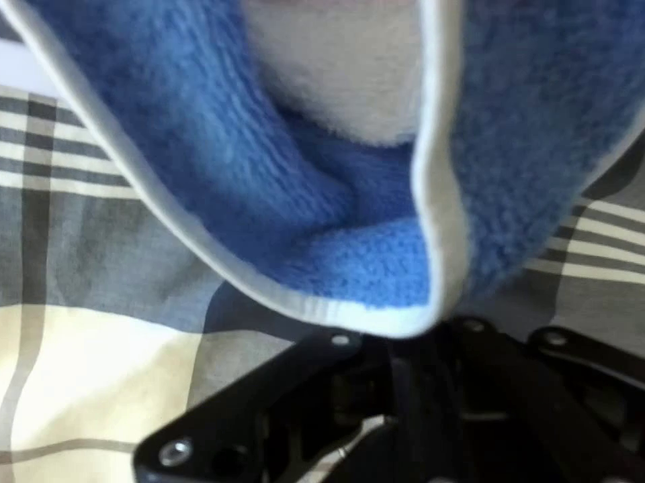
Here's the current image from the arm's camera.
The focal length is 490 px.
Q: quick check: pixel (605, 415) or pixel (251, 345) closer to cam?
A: Pixel (605, 415).
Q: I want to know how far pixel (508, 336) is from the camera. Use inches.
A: 4.9 in.
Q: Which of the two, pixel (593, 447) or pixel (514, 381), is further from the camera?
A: Pixel (514, 381).
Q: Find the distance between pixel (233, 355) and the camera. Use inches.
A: 9.3 in.
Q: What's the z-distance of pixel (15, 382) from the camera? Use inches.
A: 9.1 in.
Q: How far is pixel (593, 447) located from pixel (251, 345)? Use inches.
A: 6.9 in.
